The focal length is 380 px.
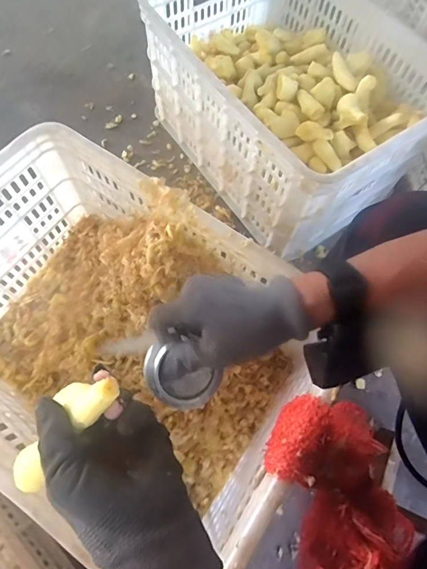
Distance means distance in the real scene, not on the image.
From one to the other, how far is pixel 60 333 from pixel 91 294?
0.291ft

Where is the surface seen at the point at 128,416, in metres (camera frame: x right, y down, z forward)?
(-0.057, 0.087, 0.265)

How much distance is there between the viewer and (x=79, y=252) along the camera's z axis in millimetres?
710

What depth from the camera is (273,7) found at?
847mm

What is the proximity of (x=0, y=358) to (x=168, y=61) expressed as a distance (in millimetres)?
616

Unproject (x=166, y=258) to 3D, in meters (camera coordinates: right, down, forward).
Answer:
(-0.064, -0.037, 0.516)

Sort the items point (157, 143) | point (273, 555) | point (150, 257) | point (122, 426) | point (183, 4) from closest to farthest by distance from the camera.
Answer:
point (122, 426)
point (150, 257)
point (273, 555)
point (183, 4)
point (157, 143)

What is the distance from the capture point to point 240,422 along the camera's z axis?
64.9cm

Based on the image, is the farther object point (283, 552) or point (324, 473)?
point (283, 552)

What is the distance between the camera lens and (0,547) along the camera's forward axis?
49.0cm

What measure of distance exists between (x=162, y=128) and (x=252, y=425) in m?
0.675

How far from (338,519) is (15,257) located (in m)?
0.586

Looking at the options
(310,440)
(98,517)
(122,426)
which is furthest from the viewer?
(310,440)

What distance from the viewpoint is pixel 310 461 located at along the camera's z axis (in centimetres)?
39.2

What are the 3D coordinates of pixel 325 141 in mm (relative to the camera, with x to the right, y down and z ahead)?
(197, -253, 660)

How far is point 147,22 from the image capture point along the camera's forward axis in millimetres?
649

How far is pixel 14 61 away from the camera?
0.959m

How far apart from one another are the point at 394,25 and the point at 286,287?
0.675 m

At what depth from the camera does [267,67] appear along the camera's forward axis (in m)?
0.754

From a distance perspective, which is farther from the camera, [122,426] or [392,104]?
[392,104]

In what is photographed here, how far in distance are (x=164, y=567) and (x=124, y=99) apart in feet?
3.166

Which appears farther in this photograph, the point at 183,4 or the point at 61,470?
the point at 183,4

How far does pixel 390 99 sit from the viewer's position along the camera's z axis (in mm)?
760
